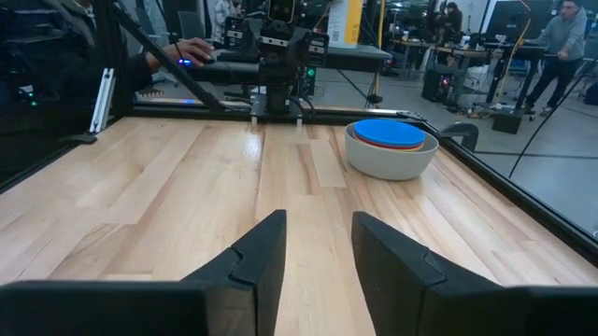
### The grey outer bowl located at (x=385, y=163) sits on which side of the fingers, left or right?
Right.

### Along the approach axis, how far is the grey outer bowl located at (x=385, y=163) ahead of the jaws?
14.2 inches.

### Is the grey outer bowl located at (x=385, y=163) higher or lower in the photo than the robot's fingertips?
Higher.

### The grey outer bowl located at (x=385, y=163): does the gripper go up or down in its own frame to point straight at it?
Down.

